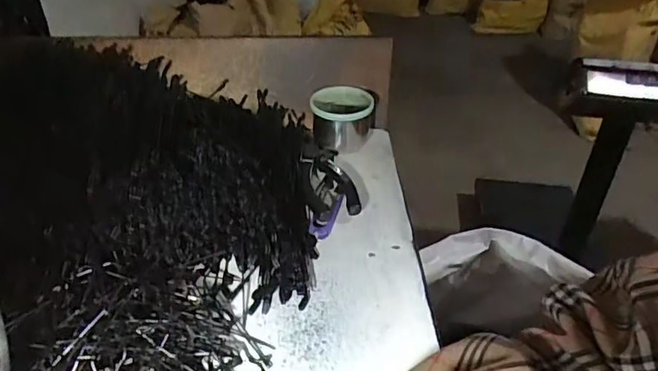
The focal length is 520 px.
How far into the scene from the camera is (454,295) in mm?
947

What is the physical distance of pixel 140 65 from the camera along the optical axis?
0.59 m

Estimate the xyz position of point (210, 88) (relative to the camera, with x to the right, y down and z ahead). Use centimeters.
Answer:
(-13.9, -11.4, 61.3)

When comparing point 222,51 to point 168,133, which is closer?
point 168,133

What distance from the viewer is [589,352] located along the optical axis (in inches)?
11.08

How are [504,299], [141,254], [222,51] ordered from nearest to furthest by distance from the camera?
[141,254] < [222,51] < [504,299]

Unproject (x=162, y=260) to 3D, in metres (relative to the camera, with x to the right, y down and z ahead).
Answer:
(-0.125, 0.057, 0.393)

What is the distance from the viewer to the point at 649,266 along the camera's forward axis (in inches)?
11.22

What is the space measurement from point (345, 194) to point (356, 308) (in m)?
0.14

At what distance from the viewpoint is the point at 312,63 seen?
0.57m

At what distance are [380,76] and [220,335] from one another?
33.3cm

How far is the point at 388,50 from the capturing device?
583mm

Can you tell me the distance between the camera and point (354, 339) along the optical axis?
1.244 ft

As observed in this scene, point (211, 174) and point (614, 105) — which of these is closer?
point (211, 174)

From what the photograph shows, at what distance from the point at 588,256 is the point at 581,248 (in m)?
0.03

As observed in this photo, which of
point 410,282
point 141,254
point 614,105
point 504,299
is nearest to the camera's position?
point 141,254

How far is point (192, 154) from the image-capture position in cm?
42.9

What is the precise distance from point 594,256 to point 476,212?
0.40 meters

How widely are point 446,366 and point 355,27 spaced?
234.0 centimetres

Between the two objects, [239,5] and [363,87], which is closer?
[363,87]

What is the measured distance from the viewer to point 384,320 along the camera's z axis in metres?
0.40

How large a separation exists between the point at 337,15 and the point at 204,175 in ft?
6.53

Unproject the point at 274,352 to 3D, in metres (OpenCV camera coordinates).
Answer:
(-0.039, 0.119, 0.370)
